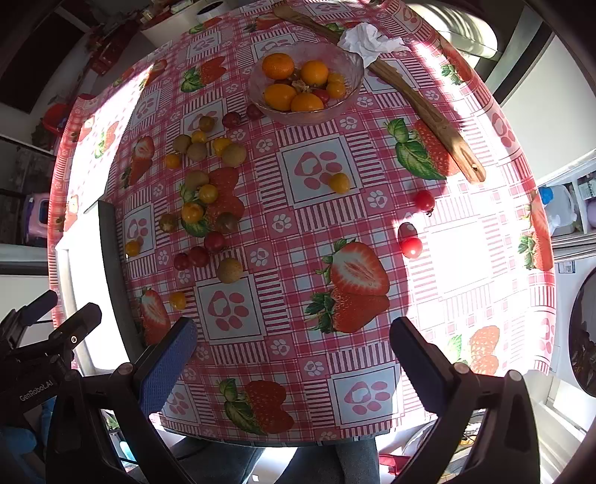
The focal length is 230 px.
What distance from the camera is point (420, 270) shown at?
0.196 m

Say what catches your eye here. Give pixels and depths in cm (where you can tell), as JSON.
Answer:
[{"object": "white tray", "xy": [80, 246]}, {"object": "glass bowl", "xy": [356, 80]}, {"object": "strawberry tablecloth", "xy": [320, 283], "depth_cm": 21.5}, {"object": "crumpled white tissue", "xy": [367, 39]}, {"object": "long wooden utensil", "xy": [428, 115], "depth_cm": 19.0}]

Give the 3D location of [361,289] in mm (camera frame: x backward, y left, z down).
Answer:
(-205, -64, 33)

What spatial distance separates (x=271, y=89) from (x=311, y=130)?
6.6 cm

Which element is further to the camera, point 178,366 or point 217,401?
point 217,401

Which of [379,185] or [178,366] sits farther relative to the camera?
[379,185]

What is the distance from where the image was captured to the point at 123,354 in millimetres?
260

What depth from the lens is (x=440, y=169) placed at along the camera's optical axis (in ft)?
0.639

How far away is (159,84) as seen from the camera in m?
0.289

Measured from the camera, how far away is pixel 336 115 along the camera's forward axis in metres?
0.197

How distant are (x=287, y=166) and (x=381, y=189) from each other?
0.099m

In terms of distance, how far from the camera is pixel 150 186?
267 mm

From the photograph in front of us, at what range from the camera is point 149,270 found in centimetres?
25.7

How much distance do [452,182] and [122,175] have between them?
0.463 m

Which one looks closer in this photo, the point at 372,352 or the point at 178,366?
the point at 178,366

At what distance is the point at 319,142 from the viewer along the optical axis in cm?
22.3

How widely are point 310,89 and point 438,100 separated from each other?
0.164 metres

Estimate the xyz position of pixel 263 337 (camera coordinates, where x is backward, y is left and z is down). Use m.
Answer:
(-0.222, 0.029, 0.086)
